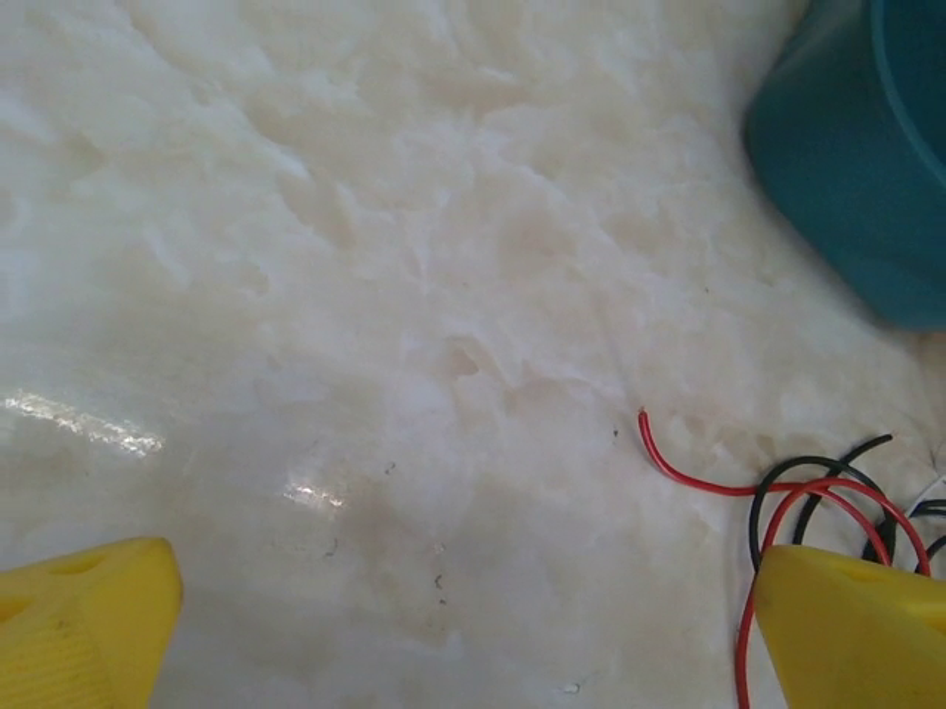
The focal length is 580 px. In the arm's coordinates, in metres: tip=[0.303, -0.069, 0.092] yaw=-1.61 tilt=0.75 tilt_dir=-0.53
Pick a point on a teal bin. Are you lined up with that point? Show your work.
Teal bin: pixel (872, 148)
Going straight down, the gripper lands at: (352, 527)
Error right in the image ≈ 0.159 m
Error up in the image ≈ 0.125 m
Image right, in the arm's axes = (cos(yaw), sin(yaw)) = (cos(-1.61), sin(-1.61)) = (-0.039, -0.999)
Image up, in the arm's axes = (-sin(yaw), cos(yaw)) = (0.999, -0.039)
Move = error right * image right + error up * image up = 0.159 * (-0.039, -0.999) + 0.125 * (0.999, -0.039) = (0.119, -0.164) m
New position = tip + move = (0.303, -0.069) + (0.119, -0.164) = (0.422, -0.233) m
Length of the move = sqrt(0.119^2 + (-0.164)^2) = 0.203 m
Lined up (within 0.02 m)? 0.203 >= 0.02, so no
